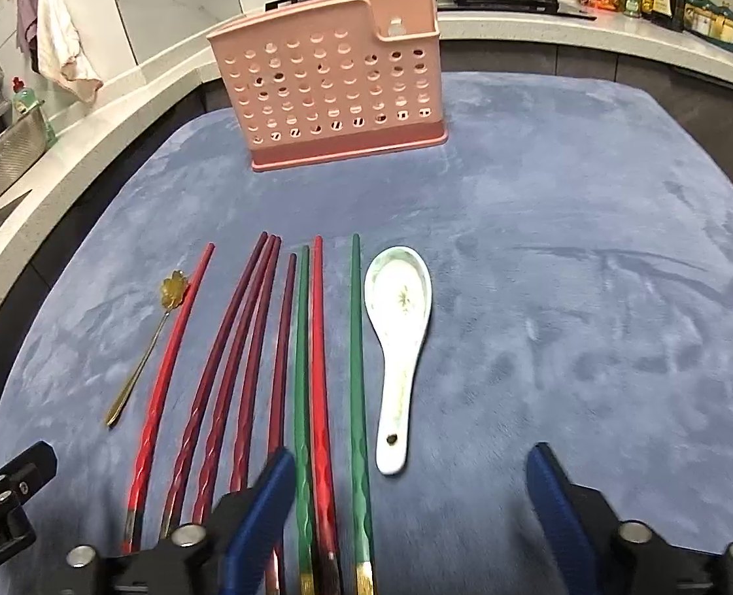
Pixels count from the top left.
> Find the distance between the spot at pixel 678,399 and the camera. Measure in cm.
around 15.5 centimetres
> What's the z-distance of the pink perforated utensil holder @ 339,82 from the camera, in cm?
around 30.2 centimetres
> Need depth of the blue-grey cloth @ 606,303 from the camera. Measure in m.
around 0.203 metres
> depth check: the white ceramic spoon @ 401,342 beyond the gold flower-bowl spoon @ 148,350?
no
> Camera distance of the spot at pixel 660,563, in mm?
around 48 millimetres
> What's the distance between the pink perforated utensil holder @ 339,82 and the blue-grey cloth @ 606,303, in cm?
around 26.1 centimetres
